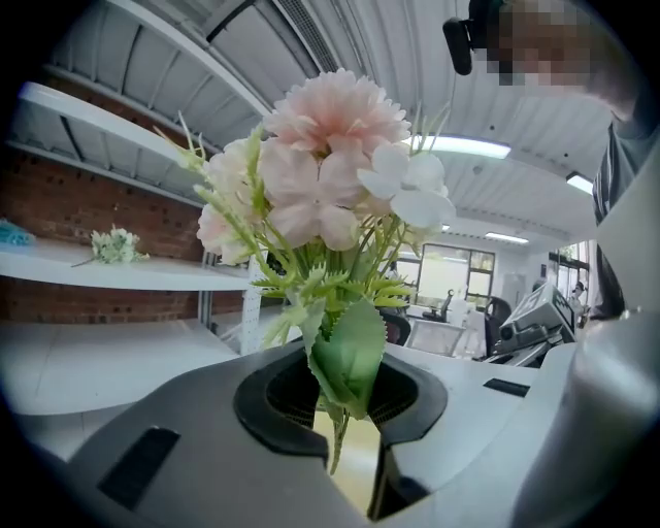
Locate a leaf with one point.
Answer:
(351, 356)

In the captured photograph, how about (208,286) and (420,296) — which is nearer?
(208,286)

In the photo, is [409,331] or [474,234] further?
[474,234]

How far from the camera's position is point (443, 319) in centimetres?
312.0

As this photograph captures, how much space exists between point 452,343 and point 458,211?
9.744 ft

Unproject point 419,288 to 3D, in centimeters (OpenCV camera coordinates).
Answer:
(280.2, 80.9, 462.3)

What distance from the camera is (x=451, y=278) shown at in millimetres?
4260

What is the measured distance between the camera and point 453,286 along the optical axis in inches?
165.21

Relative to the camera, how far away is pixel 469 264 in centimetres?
405.9

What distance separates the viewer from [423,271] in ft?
15.343

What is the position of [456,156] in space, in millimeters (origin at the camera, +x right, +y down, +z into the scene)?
(1632, -1412, 1486)

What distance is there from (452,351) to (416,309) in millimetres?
3592

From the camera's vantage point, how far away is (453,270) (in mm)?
4261

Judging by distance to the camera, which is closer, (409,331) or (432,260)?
(409,331)

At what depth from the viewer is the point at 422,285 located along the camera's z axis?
4.636 meters

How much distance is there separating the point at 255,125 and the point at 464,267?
19.284ft

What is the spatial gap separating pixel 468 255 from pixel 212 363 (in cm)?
614.1

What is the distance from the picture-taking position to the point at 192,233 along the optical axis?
88.0 cm
